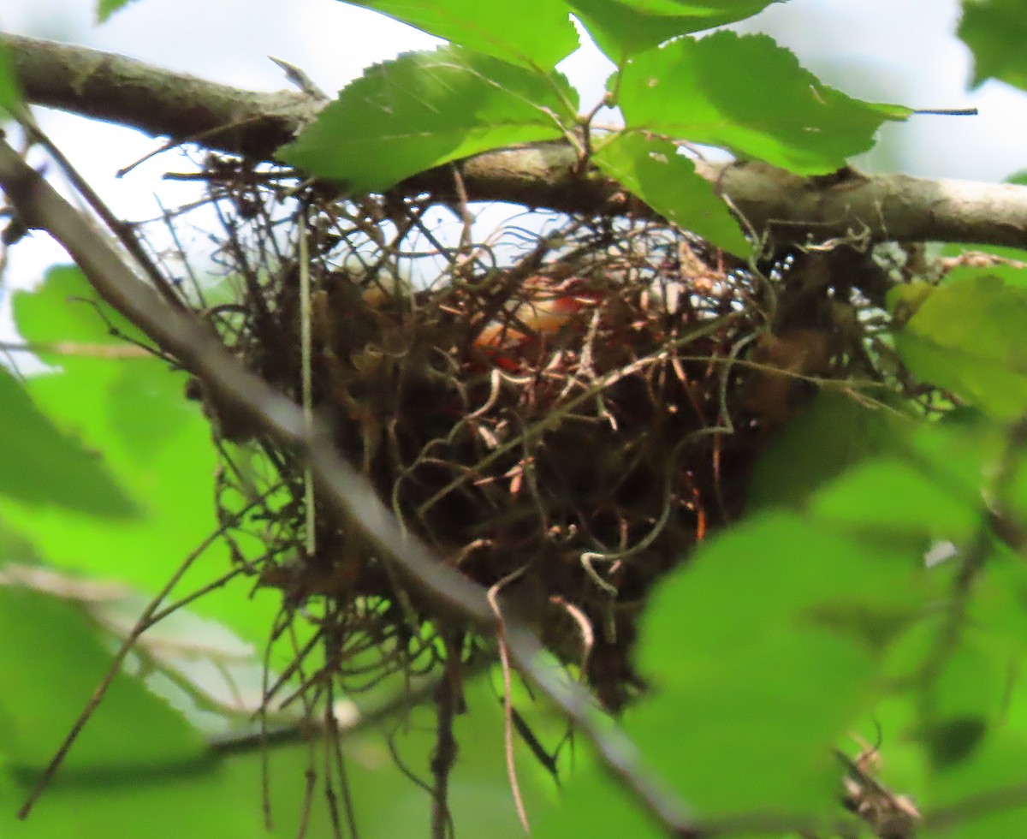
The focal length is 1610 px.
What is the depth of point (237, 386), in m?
0.157
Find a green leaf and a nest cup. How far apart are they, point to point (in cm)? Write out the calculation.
Green leaf: pixel (135, 459), depth ~ 27.4 cm
Nest cup: pixel (478, 415), depth ~ 20.6 cm
Difference in the image plane ~ 6.0 cm
Depth difference = 27.4 - 20.6 = 6.8 cm
Distance = sqrt(difference in the image plane**2 + depth difference**2) = sqrt(6.0**2 + 6.8**2) = 9.1 cm
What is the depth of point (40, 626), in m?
0.156
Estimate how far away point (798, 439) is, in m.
0.213
